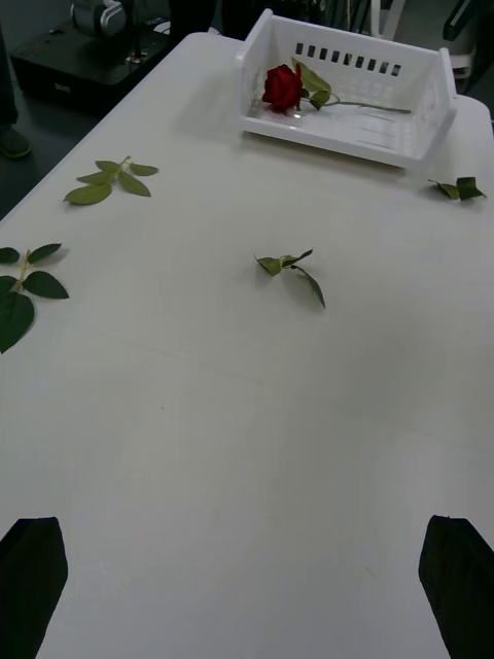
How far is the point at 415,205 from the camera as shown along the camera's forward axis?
26.31 inches

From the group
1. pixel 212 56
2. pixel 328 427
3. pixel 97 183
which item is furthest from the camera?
pixel 212 56

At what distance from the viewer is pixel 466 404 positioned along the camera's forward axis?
1.519ft

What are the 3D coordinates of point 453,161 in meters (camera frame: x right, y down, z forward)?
(0.397, -0.322, 0.762)

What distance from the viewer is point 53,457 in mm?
380

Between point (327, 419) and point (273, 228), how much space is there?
0.985ft

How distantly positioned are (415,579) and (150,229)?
1.669 feet

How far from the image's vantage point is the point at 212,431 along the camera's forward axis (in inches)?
16.21

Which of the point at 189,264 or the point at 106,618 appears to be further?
the point at 189,264

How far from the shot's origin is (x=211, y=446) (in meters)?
0.403

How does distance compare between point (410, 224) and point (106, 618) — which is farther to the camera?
point (410, 224)

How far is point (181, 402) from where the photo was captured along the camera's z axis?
1.399 ft

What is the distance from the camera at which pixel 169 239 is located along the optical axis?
560 mm

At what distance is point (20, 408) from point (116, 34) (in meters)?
2.468

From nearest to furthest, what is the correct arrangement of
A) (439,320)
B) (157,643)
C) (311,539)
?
(157,643)
(311,539)
(439,320)

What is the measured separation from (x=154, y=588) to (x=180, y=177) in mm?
555

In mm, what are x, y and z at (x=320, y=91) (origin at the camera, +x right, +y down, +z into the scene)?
(146, -461, 772)

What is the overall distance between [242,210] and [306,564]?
0.471 m

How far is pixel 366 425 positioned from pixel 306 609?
7.20 inches

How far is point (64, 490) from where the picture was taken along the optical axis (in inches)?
14.38

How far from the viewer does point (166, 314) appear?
1.601 ft

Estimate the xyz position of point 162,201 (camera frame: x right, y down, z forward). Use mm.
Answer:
(-124, -193, 605)

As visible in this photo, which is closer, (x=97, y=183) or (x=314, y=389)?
(x=314, y=389)
